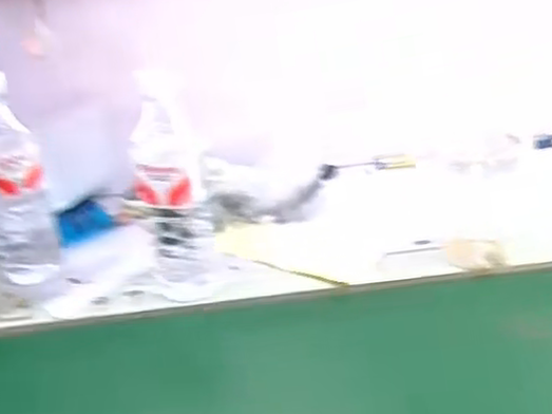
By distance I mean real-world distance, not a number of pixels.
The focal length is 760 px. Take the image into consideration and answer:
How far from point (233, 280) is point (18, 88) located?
1.045 ft

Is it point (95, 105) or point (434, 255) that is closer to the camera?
point (434, 255)

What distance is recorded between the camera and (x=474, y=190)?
942 mm

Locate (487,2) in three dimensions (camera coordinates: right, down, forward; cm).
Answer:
(26.9, -26.2, 101.3)

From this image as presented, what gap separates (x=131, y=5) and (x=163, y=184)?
303 millimetres

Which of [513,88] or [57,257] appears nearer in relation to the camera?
[57,257]

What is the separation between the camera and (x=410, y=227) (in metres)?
0.873

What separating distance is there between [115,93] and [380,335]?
0.427m

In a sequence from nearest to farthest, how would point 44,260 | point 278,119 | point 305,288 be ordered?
point 305,288, point 44,260, point 278,119

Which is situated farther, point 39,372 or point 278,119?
point 278,119

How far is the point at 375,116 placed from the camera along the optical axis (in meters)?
1.018

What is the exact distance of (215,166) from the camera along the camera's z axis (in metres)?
0.944

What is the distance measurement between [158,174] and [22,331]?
0.212 m

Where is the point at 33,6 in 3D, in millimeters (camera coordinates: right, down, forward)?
(-263, -216, 807)

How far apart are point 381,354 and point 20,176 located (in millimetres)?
459

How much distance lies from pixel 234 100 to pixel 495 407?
1.579 ft

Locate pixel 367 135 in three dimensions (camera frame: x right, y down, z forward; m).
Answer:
(0.119, -0.093, 1.016)

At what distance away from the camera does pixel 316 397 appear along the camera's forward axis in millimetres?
891

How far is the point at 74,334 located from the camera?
0.827 m

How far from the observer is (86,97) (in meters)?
0.879

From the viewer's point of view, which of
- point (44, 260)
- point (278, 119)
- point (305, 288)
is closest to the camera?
point (305, 288)

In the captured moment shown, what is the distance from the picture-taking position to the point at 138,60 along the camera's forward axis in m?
0.910

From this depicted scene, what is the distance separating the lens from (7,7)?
78.3 cm
